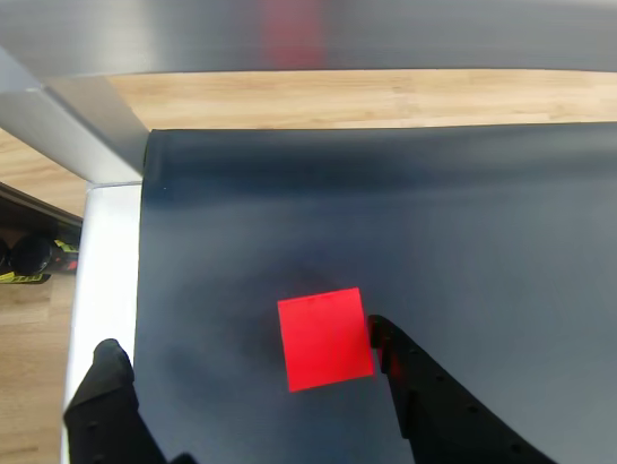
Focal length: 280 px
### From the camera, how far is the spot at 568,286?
roughly 170 millimetres

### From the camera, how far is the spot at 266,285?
roughly 163 millimetres

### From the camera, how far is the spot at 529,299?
roughly 168 millimetres

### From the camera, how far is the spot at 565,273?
roughly 172 millimetres

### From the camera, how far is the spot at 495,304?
roughly 166 millimetres

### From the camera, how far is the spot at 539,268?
roughly 172 millimetres

